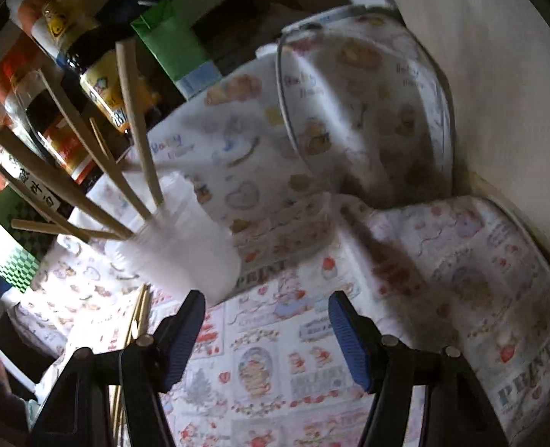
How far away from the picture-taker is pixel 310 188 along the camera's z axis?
0.243 m

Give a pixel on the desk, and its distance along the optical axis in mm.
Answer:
(287, 395), 117 mm

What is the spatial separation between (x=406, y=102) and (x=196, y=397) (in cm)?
33.6

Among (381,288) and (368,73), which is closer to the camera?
(381,288)

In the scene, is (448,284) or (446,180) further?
(446,180)

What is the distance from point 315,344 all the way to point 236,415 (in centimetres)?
7.6

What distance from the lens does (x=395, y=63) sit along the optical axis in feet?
0.542

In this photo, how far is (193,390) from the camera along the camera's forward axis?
14.4 centimetres

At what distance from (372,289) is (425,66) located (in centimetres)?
19.1

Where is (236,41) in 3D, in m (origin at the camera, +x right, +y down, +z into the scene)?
(-0.045, -0.229, 0.224)

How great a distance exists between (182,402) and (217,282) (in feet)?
0.375

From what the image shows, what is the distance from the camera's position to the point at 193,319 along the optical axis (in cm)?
9.4

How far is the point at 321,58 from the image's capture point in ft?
0.508

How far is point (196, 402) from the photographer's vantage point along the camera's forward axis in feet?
0.445

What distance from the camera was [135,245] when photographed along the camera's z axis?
0.140 metres

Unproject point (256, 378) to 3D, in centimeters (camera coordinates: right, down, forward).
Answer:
(-1.2, 10.6, 13.5)

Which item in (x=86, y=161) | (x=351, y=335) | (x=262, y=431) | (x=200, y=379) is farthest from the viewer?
(x=86, y=161)

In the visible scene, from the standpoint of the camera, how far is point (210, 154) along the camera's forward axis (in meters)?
0.201
